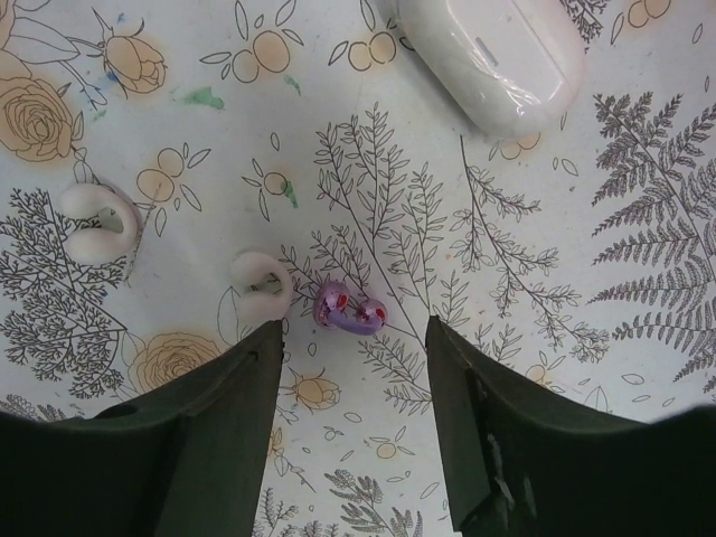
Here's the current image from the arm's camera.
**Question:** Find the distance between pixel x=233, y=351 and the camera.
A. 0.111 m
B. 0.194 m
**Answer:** A. 0.111 m

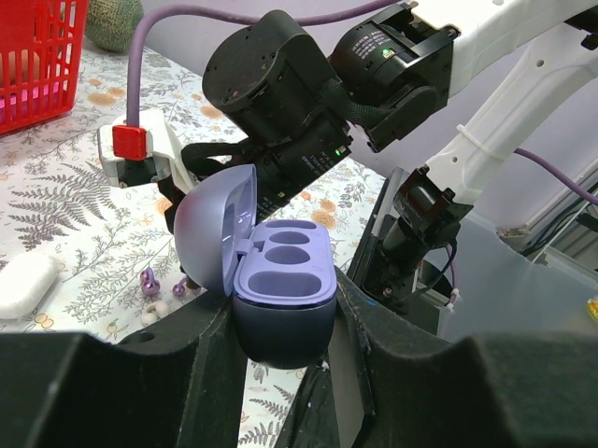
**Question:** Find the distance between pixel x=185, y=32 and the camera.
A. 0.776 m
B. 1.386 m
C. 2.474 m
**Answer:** A. 0.776 m

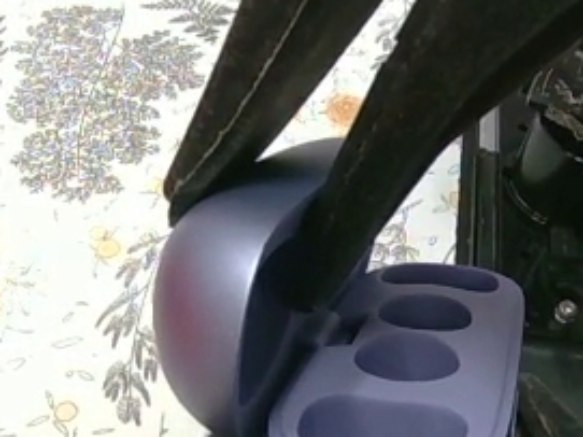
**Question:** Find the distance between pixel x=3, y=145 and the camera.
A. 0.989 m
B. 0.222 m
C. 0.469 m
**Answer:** C. 0.469 m

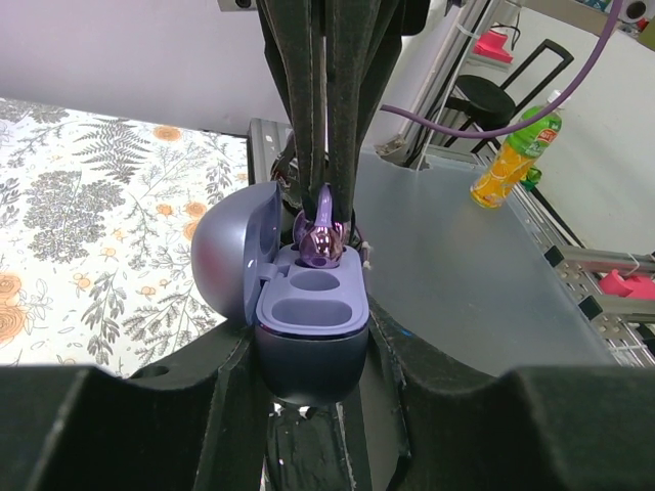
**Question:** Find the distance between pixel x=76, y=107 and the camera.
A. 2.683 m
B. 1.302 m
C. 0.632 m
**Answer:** C. 0.632 m

